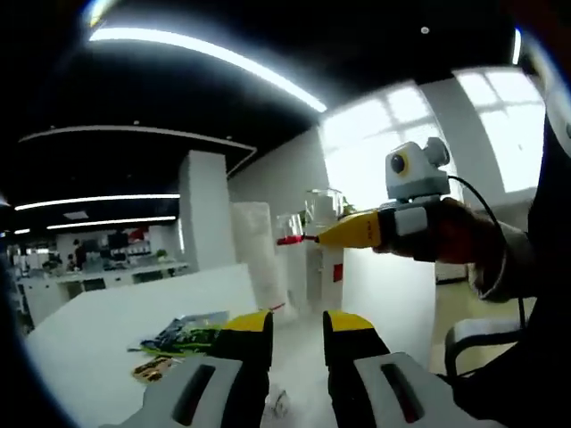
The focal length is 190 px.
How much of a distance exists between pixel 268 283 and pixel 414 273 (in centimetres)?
33.5

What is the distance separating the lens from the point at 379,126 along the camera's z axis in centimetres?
217.5

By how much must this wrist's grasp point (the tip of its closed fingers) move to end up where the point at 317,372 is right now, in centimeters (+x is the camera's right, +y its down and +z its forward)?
(2.4, 9.0, 1.5)

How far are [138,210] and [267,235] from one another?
18.923 ft

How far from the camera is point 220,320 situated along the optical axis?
294 millimetres

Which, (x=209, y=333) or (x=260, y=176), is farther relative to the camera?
(x=260, y=176)

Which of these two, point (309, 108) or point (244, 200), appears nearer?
point (309, 108)

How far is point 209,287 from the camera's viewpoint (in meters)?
0.597

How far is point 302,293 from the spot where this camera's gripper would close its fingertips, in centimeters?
18.7

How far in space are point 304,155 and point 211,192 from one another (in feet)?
5.451

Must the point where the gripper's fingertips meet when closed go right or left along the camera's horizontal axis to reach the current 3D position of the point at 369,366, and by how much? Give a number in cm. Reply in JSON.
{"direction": "right", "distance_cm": 3.0}

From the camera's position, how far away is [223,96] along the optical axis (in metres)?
2.095

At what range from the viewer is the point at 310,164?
288.9 centimetres

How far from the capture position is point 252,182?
148.28 inches

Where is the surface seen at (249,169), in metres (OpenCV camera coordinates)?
(-0.966, -1.181, 3.840)

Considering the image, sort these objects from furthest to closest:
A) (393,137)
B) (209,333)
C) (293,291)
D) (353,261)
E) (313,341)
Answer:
(393,137)
(353,261)
(293,291)
(209,333)
(313,341)

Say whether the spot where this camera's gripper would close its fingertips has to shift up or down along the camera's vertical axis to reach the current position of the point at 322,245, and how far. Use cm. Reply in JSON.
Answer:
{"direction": "up", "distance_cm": 3.5}

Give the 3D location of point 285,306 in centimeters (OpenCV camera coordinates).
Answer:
(-1.5, 12.3, 27.0)

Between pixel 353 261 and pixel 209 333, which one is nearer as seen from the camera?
pixel 209 333

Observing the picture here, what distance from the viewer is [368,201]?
2412mm

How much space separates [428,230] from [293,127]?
3.372 metres

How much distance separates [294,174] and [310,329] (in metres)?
3.013

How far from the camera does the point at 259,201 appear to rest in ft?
11.996

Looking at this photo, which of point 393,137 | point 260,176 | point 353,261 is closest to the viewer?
point 353,261

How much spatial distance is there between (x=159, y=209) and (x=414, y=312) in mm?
5954

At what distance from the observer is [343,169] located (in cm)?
260.4

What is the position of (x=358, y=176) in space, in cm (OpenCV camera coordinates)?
(88.3, -68.3, 246.7)
